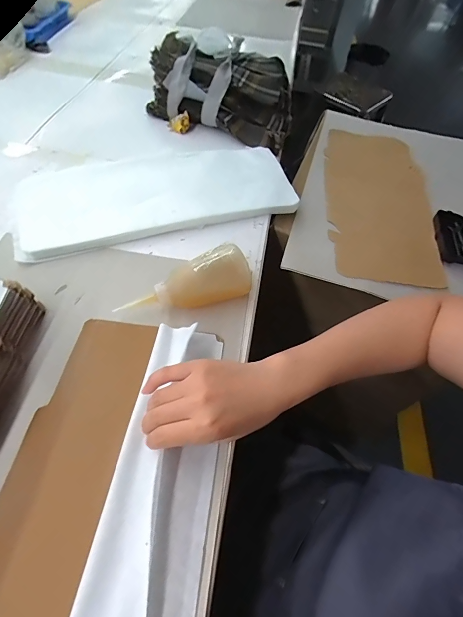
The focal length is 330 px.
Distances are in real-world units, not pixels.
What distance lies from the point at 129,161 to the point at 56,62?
45.9cm

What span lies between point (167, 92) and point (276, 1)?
2.834ft

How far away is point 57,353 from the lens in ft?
1.279

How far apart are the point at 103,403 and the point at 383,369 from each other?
32.3cm

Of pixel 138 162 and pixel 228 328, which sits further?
pixel 138 162

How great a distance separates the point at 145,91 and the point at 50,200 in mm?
382

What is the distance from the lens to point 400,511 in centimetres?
26.6

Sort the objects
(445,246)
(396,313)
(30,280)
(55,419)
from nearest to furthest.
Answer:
(55,419) < (396,313) < (30,280) < (445,246)

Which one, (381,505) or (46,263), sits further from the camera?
(46,263)

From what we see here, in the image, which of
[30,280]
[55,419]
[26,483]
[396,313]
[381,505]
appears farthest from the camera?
[30,280]

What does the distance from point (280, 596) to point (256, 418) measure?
7.59 inches

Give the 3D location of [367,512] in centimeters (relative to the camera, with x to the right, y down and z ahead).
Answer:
(12.1, 18.2, 29.5)

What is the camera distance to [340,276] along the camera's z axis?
509 millimetres

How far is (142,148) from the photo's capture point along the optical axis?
611 mm

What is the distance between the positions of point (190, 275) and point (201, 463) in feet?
0.683

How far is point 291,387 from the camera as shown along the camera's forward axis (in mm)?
327

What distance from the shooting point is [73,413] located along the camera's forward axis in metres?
0.362

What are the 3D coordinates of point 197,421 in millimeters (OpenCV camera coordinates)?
(-28, 95, 277)

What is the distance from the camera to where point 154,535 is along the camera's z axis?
0.939 feet

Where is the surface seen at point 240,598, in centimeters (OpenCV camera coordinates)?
(1.0, 30.0, 34.1)

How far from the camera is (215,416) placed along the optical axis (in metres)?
0.280

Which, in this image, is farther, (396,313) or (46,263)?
(46,263)

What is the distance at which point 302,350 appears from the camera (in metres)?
0.347
